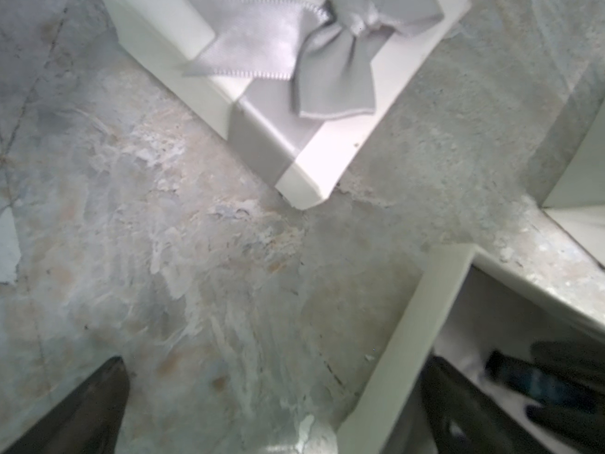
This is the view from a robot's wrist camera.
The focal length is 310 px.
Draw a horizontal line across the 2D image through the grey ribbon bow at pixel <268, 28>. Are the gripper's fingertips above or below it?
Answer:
below
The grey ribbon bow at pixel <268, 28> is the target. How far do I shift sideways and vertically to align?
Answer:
2 millimeters left; 87 millimeters up
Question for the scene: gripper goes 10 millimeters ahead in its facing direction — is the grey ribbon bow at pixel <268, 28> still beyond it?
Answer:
yes
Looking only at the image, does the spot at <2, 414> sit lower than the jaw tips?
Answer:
yes
